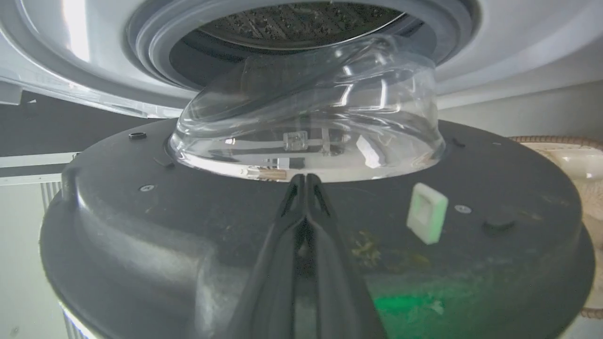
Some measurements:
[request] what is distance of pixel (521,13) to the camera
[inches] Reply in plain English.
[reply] From where the picture was taken, pixel (521,13) is about 6 inches away.
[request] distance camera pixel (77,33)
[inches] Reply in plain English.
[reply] Relative to the camera, pixel (77,33) sits at a depth of 6 inches.
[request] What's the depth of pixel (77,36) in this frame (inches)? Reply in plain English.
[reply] The distance between the lens and pixel (77,36) is 6 inches.
